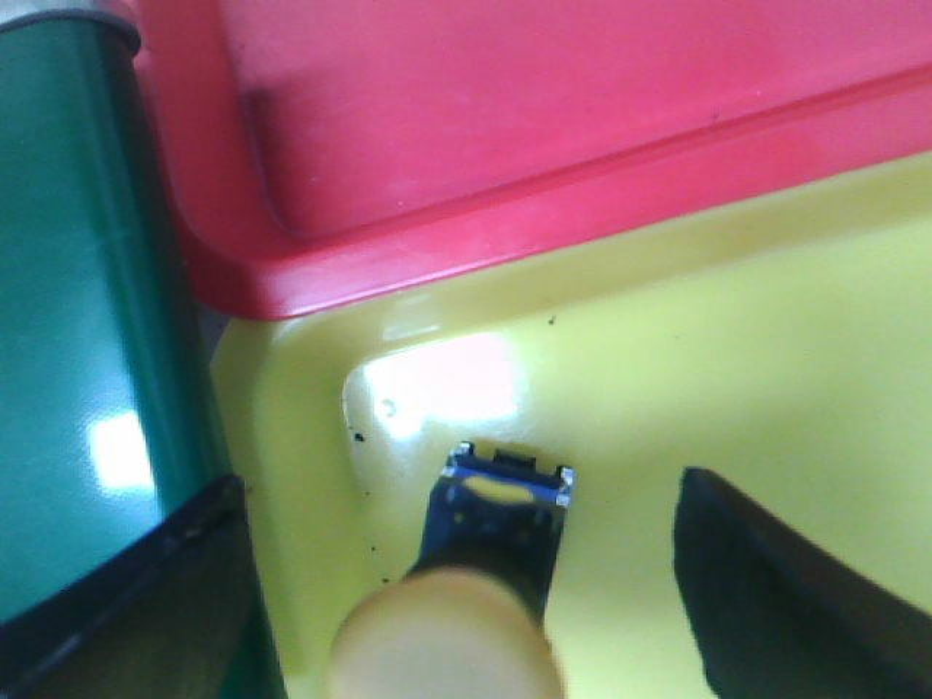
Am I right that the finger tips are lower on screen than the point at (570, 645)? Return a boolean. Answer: False.
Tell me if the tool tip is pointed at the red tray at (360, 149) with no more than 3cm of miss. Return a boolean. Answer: False
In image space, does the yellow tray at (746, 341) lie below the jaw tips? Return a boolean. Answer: False.
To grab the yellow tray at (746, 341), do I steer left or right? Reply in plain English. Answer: From what I can see, right.
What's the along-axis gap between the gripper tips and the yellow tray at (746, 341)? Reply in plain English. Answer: Roughly 7.6cm.
